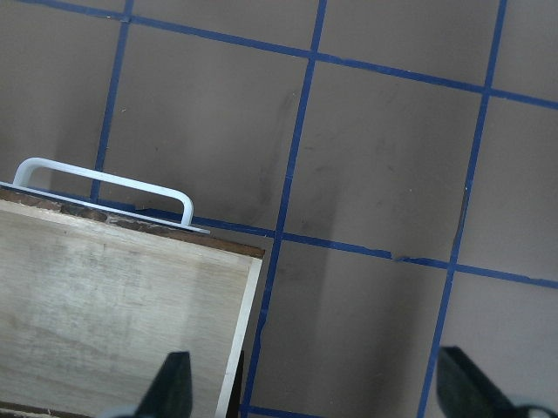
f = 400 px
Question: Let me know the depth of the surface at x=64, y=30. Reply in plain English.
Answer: Approximately 51 centimeters.

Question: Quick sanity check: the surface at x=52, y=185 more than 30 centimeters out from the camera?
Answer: Yep.

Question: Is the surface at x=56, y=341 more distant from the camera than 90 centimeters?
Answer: Nope.

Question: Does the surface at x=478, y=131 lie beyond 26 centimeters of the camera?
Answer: Yep.

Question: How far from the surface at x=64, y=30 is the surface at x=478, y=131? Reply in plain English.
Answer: ~56 centimeters

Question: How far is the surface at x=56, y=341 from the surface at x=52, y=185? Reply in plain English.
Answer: It comes to 21 centimeters.

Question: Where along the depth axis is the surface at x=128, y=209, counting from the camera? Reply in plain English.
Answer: Maybe 53 centimeters.

